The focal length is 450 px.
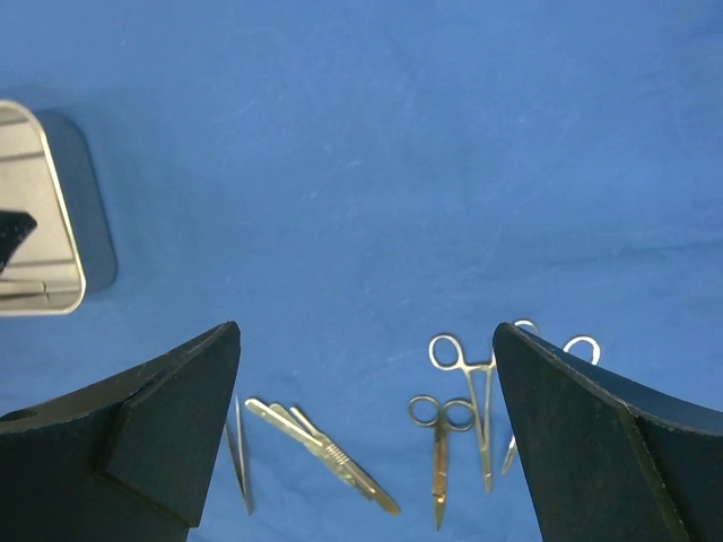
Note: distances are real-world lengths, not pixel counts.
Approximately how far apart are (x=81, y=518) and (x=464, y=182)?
0.280m

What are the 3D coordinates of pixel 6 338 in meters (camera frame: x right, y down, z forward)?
(-0.346, 0.057, 0.417)

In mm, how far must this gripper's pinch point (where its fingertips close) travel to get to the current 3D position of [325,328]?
207

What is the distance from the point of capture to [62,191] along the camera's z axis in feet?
1.068

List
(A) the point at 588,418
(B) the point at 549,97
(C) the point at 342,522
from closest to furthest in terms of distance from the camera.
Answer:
(A) the point at 588,418
(B) the point at 549,97
(C) the point at 342,522

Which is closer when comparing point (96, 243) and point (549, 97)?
point (549, 97)

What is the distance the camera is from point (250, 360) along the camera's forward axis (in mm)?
372

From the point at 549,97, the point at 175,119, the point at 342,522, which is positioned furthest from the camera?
the point at 342,522

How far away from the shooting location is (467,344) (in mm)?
334

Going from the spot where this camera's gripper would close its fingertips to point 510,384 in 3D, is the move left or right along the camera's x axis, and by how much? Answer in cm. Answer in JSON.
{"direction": "right", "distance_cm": 4.3}

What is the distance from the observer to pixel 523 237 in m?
0.307

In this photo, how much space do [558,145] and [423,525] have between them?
0.328 meters

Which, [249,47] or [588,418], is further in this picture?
[249,47]

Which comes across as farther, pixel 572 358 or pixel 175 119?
pixel 175 119

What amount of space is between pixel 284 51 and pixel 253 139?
0.064 metres

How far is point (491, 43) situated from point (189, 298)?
0.971 ft

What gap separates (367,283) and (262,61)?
0.574ft

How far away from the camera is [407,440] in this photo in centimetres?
36.4

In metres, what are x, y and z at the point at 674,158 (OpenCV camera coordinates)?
(0.192, -0.076, 0.278)

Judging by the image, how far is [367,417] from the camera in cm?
36.5

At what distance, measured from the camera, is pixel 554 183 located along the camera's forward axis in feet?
0.966

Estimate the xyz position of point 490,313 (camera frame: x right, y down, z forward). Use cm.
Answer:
(8.8, 2.6, 32.5)

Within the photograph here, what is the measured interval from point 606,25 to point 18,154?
1.470ft

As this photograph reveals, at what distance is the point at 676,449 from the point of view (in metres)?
0.061

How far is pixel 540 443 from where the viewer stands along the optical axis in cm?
11.0

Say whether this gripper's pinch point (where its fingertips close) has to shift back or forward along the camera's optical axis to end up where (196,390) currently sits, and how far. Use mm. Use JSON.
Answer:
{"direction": "back", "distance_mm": 38}

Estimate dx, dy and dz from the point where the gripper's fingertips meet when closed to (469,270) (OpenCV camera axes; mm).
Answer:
(72, -23, 171)
